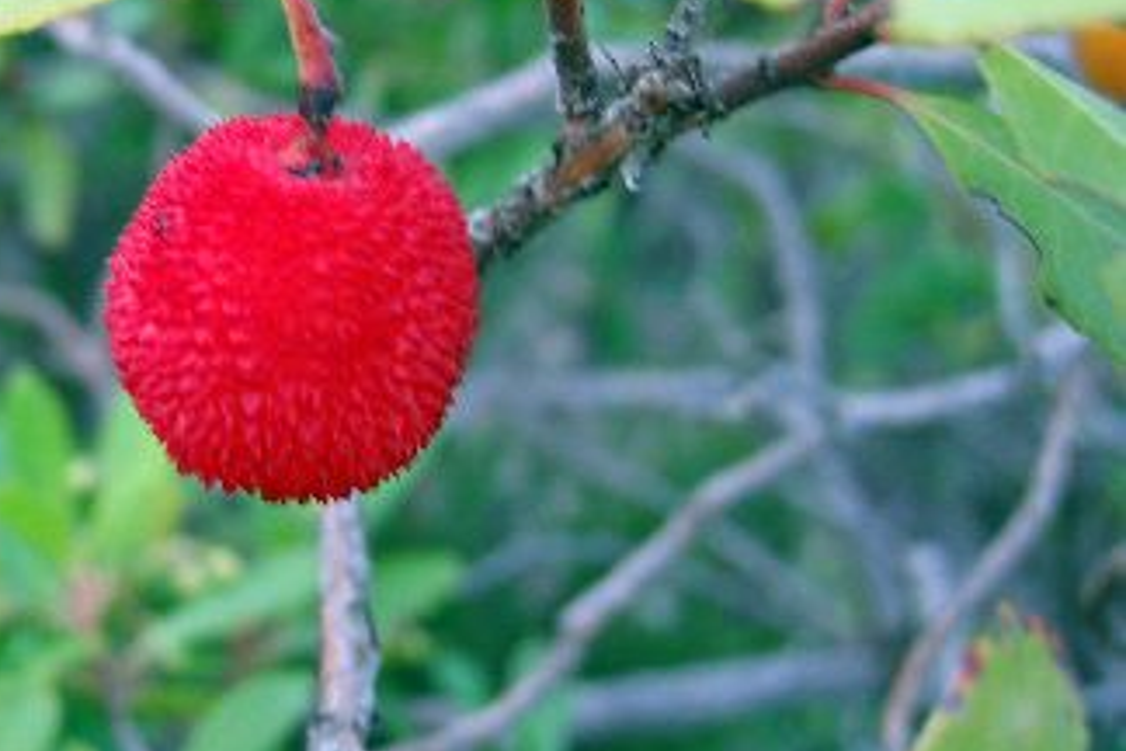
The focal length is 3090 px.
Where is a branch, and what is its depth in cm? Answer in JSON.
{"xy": [655, 130], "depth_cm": 17.9}
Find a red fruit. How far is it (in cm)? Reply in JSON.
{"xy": [293, 307], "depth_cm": 17.3}
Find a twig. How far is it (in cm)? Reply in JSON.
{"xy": [992, 561], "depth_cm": 28.3}
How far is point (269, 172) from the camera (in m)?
0.176
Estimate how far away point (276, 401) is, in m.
0.172
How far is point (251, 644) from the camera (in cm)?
33.0
